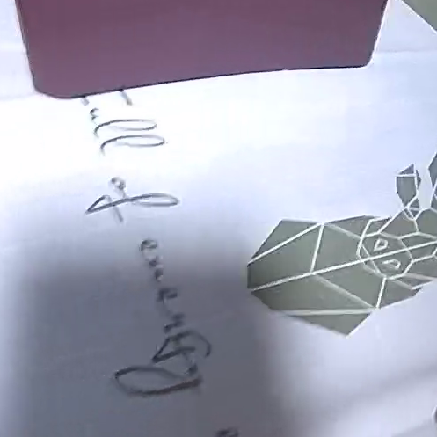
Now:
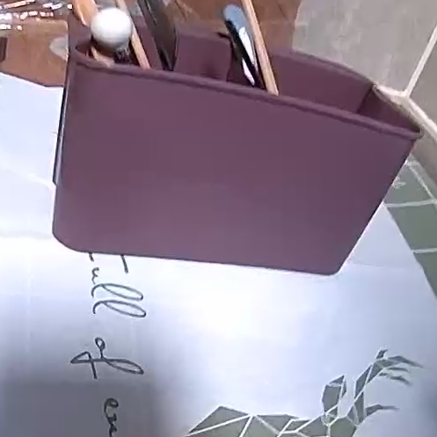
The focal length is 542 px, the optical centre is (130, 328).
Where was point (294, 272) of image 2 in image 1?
[321, 68]
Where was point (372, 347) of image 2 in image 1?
[433, 131]
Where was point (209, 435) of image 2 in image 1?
[278, 255]
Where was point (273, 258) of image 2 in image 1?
[294, 56]
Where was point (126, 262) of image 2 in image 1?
[127, 96]
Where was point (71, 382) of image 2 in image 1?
[94, 233]
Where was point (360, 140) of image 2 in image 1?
out of view
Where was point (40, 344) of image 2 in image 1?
[45, 202]
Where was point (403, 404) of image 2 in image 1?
out of view
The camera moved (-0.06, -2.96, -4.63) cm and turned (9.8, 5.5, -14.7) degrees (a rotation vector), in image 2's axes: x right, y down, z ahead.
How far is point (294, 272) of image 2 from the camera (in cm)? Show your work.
Match in image 1: (321, 68)
Lens distortion: too large to triangulate
Depth ≈ 31.7 cm
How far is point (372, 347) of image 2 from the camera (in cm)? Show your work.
Match in image 1: (433, 131)
Lens distortion: too large to triangulate
Depth ≈ 29.1 cm
